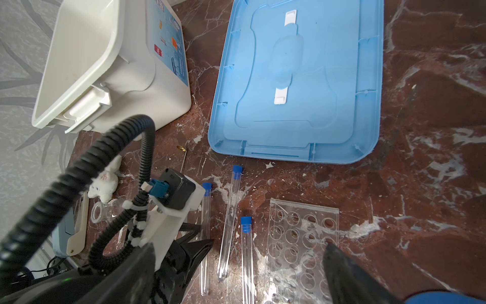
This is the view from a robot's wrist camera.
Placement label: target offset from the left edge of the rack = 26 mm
Please report the left/right offset of the spot at (101, 211) from the gripper. Report lengths in centimeters. No need to be exact.
Answer:
Left 24 centimetres
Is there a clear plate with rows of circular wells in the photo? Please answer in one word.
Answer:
Yes
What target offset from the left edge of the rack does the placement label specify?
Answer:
26 mm
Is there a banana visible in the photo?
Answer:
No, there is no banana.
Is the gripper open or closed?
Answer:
The gripper appears to be open.
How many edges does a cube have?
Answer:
Twelve edges
Say whether the arm needs to shift left or right to align with the spot at (302, 237).
Answer:
Right
